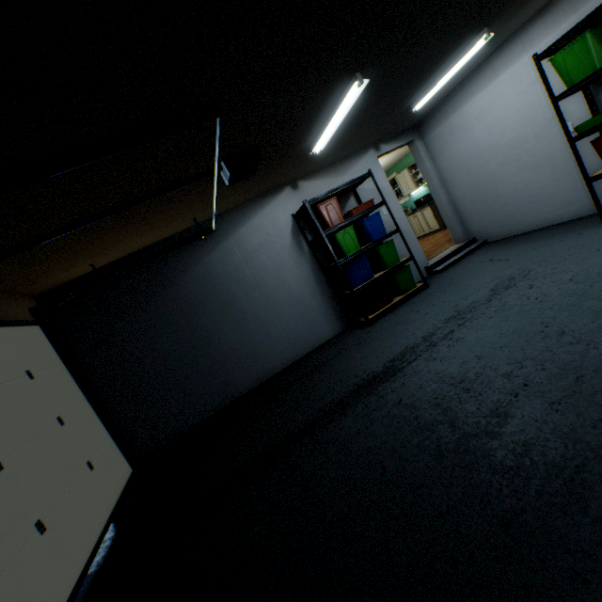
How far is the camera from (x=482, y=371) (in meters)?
2.06

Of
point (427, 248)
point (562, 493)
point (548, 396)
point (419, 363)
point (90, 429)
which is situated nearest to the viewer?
point (562, 493)

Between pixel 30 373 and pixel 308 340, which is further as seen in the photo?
pixel 308 340

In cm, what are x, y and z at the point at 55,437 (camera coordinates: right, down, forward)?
(-218, 121, 266)

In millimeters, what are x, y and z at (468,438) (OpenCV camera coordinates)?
(884, 726, 1585)

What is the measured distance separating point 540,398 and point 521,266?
8.09 ft

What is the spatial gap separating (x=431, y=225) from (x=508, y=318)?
722cm

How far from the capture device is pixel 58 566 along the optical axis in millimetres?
2021

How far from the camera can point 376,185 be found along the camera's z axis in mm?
4488

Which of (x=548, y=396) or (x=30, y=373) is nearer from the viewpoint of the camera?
(x=548, y=396)

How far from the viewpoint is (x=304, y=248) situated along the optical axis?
187 inches

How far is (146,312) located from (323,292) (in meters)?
2.57

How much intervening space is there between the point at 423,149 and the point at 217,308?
467cm

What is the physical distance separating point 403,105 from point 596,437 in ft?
14.2

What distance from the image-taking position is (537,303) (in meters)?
2.53

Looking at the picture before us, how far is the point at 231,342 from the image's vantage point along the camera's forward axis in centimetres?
436

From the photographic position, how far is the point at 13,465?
83.6 inches

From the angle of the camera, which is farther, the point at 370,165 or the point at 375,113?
the point at 370,165

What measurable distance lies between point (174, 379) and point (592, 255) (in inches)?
193

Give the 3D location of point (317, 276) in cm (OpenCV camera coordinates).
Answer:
(26, -40, 480)

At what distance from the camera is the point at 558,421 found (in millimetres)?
1413

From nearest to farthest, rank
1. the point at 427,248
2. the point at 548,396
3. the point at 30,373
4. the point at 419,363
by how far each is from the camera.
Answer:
the point at 548,396 → the point at 419,363 → the point at 30,373 → the point at 427,248

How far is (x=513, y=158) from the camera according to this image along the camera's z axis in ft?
14.5
